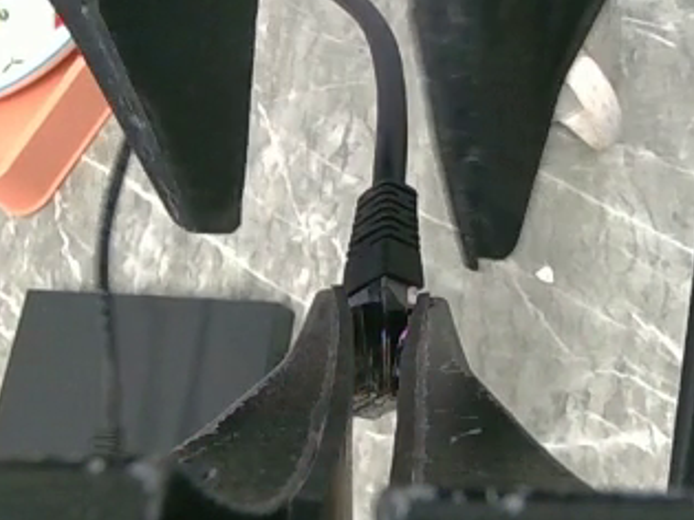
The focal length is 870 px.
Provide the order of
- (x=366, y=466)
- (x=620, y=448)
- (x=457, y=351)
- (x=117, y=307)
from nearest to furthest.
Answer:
1. (x=366, y=466)
2. (x=457, y=351)
3. (x=620, y=448)
4. (x=117, y=307)

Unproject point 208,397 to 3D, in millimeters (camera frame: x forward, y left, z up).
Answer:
(457, 70, -70)

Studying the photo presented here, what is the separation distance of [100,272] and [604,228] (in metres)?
0.296

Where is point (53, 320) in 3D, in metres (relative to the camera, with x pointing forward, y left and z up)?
(0.504, 0.163, -0.033)

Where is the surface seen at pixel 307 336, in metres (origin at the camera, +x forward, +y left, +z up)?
(0.120, 0.005, -0.010)

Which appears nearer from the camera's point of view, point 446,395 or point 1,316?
point 446,395

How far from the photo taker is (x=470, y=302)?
17.69 inches

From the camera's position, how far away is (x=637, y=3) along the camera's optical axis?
1.535ft

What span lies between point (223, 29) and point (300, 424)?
92mm

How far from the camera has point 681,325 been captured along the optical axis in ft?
1.343

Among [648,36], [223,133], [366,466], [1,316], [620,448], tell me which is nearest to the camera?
[366,466]

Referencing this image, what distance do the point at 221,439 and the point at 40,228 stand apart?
50.7 centimetres

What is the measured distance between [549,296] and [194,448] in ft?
1.213

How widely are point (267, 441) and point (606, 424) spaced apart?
354mm

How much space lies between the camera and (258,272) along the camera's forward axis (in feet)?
1.633

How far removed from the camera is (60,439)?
478 millimetres

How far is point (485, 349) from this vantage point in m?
0.439

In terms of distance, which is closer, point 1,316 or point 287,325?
point 287,325

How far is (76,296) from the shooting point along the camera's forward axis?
1.655 feet

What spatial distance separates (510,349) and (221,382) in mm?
149

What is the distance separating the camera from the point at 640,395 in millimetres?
407

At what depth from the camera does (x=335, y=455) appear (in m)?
0.084

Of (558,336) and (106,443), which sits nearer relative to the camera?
(558,336)
